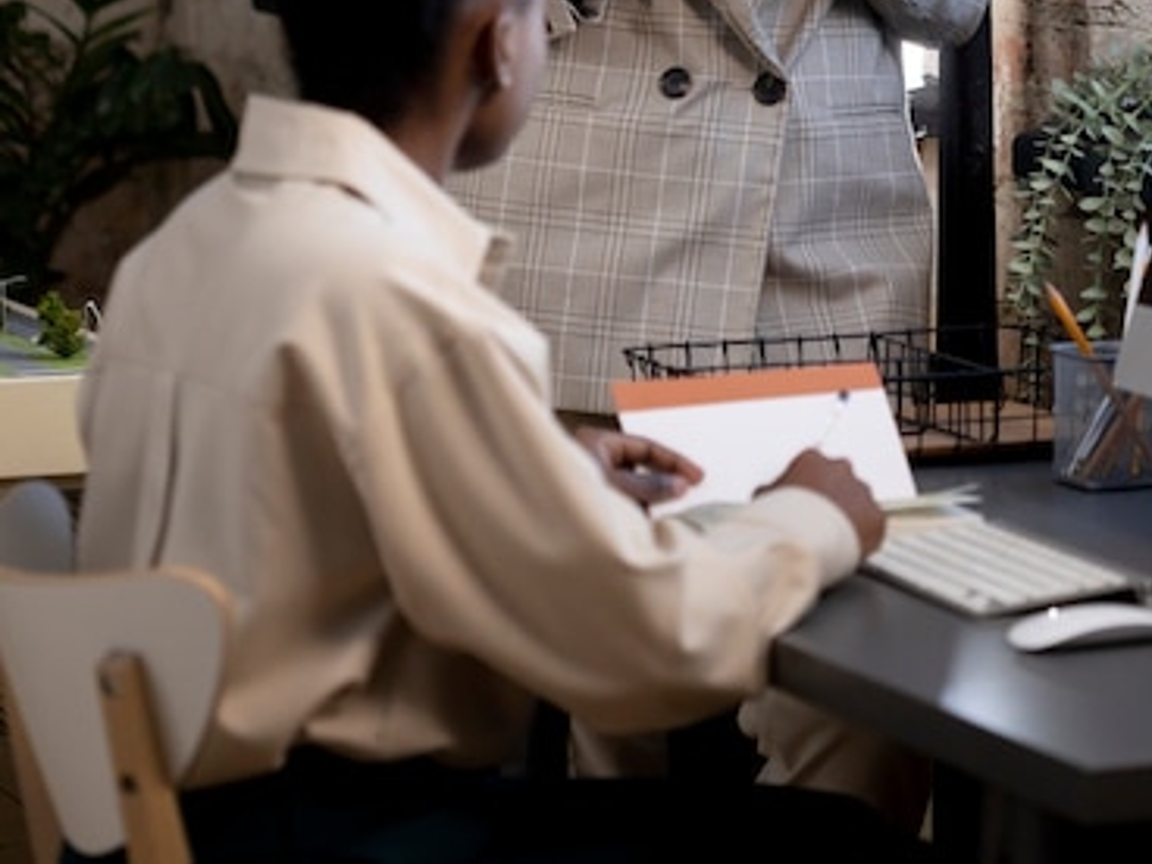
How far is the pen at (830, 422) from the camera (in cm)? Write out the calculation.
Opposite edges: (850, 392), (821, 453)
Actual size across the view ≈ 4.8 cm
Apparent size = sqrt((850 - 821)^2 + (453 - 392)^2) = 68 px
Focal length ≈ 5010 px
Distance = focal length * actual size / apparent size = 5010 * 4.8 / 68 = 353.6 cm
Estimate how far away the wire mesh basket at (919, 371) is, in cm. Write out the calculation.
Opposite edges: (630, 379), (1040, 349)
Actual size across the view ≈ 32.3 cm
Apparent size = sqrt((1040 - 630)^2 + (379 - 349)^2) = 411 px
Distance = focal length * actual size / apparent size = 5010 * 32.3 / 411 = 393.7 cm
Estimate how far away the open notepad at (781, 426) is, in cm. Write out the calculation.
Opposite edges: (622, 430), (895, 421)
Actual size across the view ≈ 19.1 cm
Apparent size = sqrt((895 - 622)^2 + (430 - 421)^2) = 273 px
Distance = focal length * actual size / apparent size = 5010 * 19.1 / 273 = 350.5 cm
